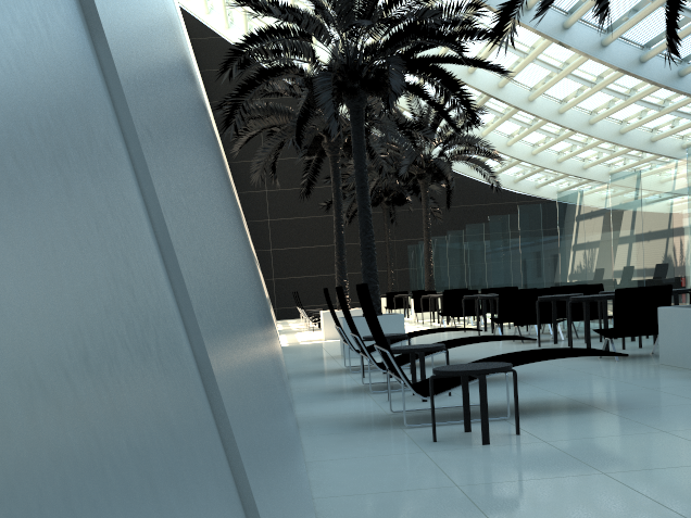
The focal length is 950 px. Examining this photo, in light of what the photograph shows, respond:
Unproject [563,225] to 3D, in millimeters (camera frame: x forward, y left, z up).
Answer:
(18482, -4154, 609)

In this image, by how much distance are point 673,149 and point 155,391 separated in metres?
29.7

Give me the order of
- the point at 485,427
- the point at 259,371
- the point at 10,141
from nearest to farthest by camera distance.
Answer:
the point at 10,141 < the point at 259,371 < the point at 485,427

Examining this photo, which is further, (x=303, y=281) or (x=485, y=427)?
(x=303, y=281)

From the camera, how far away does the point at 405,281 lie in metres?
40.8

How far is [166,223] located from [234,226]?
232 inches

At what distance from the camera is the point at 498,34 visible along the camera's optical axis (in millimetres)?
11368

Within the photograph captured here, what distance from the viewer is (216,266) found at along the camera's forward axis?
2536 mm

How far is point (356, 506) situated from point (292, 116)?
15.9 meters

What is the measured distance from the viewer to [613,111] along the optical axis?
2670cm

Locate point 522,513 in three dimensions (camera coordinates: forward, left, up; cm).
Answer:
(439, -84, -120)

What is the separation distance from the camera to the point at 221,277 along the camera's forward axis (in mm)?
2587

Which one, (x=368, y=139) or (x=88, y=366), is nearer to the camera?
(x=88, y=366)

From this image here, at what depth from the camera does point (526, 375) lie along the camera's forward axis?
10665 mm

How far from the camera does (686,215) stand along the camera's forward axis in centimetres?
1406

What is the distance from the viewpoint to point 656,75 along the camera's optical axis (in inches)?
885

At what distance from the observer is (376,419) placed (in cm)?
794

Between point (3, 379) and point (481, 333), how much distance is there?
1918 cm

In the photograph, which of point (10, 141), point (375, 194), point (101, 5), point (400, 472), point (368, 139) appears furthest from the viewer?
point (375, 194)

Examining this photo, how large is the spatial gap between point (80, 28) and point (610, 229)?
1662 cm

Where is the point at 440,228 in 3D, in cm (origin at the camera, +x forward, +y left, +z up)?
(4097, -403, 123)

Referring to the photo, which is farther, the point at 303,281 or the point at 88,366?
the point at 303,281

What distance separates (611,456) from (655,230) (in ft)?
33.5
